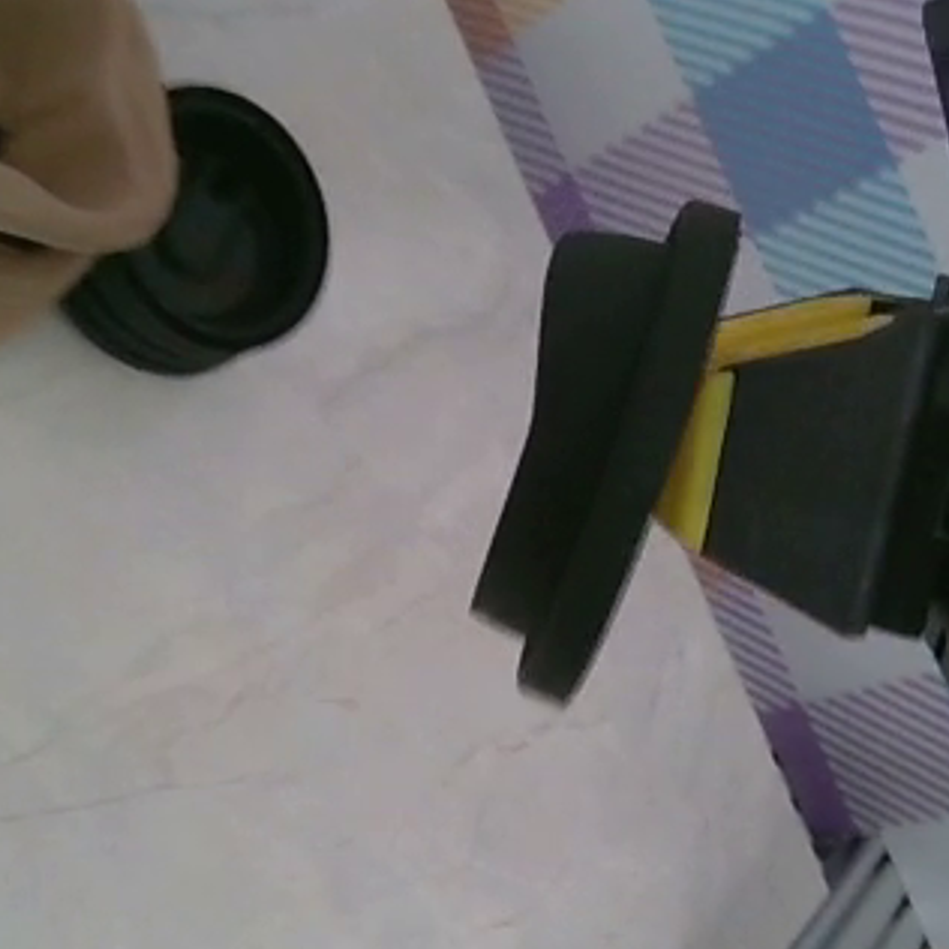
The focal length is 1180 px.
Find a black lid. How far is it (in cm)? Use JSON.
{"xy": [229, 271], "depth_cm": 41.9}
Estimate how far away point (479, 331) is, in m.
0.577
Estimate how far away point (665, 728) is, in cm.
59.1
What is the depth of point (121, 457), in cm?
41.1
